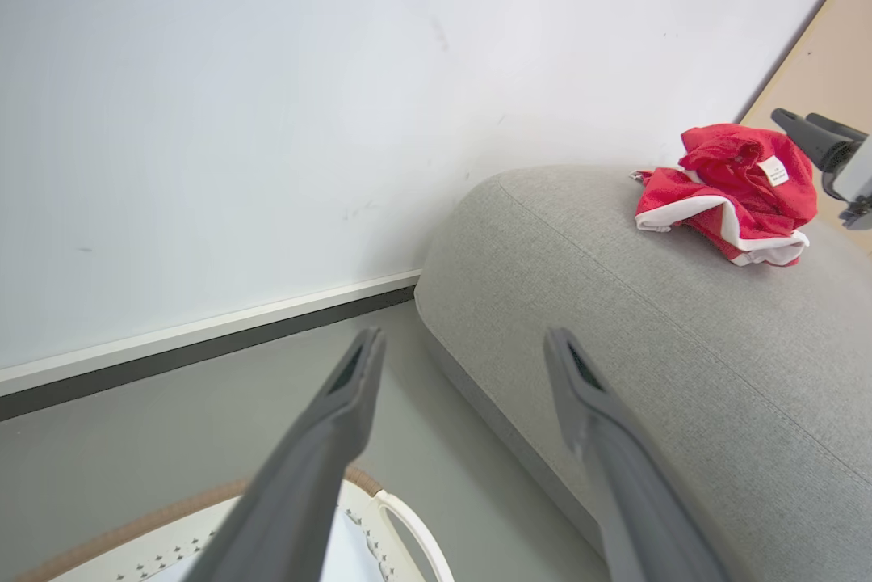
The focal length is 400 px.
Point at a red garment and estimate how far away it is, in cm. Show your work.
Location: (724, 199)
Edges: (643, 179), (815, 207)
Size in pixels = √((815 − 643)² + (207 − 179)²) = 174 px
True size ≈ 17.6 cm
Depth = focal length × true size ÷ size in pixels = 400 × 17.6 ÷ 174 = 40.5 cm
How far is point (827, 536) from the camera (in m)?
0.298
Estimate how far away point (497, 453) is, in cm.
58.3
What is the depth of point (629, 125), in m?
0.881
